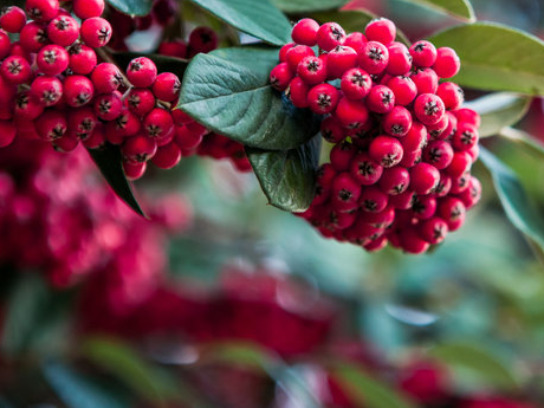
Give the 3D distance separating the hanging berry bunch at [383, 135] and the berry cluster at [73, 78]. [inches] Round it. Just the number.
Answer:
3
Let me know the length of the hanging berry bunch at [383, 135]. [inches] Round it. Just the number.
Answer:
2
Where along the depth axis is the berry cluster at [73, 78], counting from the camera? [inches] Round it. Just the number.
Answer:
11
